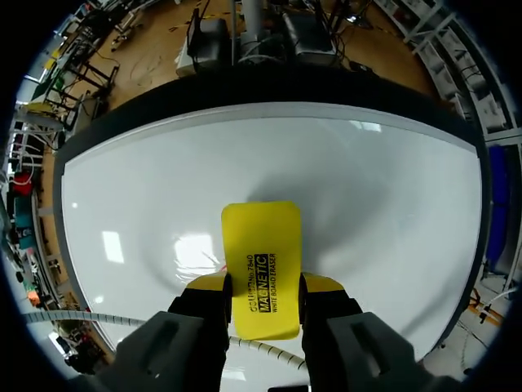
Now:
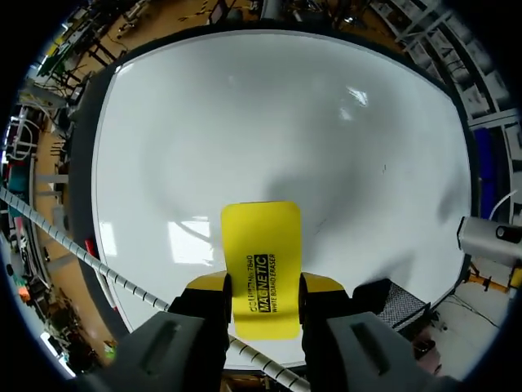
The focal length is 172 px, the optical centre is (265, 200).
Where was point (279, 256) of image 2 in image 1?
moved
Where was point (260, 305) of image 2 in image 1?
moved
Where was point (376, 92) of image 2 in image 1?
[328, 234]
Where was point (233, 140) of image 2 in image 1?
[146, 301]
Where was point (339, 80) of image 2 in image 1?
hidden
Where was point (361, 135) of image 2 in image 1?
hidden
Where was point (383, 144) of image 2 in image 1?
hidden
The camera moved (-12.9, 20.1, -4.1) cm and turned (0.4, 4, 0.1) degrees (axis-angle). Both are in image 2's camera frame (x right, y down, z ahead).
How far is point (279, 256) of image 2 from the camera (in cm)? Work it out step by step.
In image 1: it moved, so can't triangulate
Estimated depth: about 9.5 cm
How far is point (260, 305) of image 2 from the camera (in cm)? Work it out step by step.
In image 1: it moved, so can't triangulate
Estimated depth: about 9.3 cm
